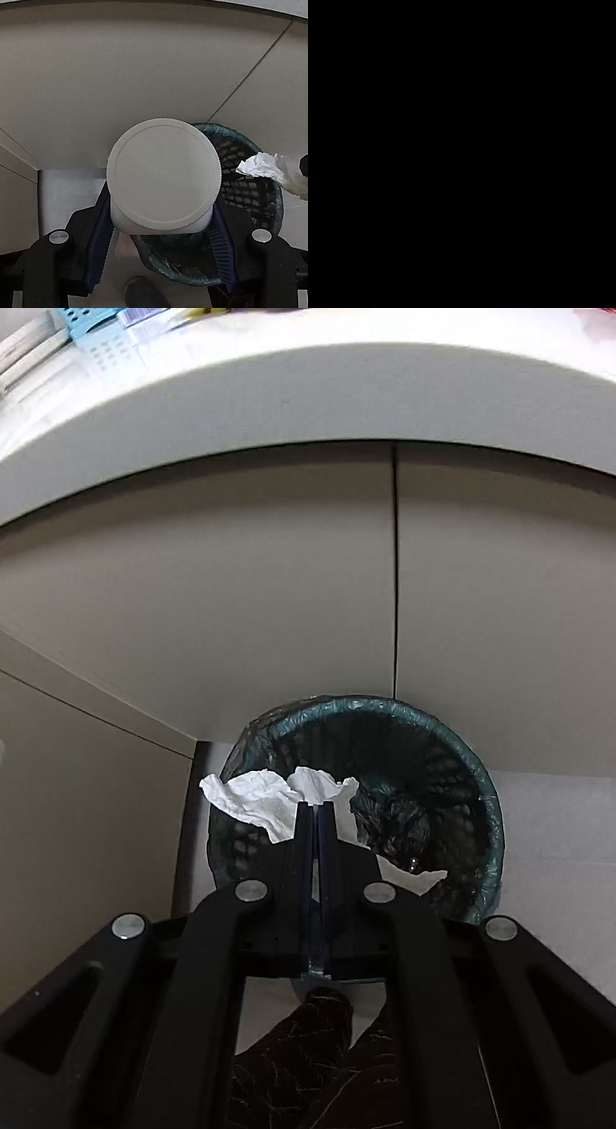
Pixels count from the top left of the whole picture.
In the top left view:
Measure the width of the white bottle at (163, 178) from the image.
A: 4 cm
B: 8 cm
A

What's the distance to the white bottle at (163, 178) from the camera position?
A: 8 cm
B: 23 cm
C: 5 cm
D: 14 cm
A

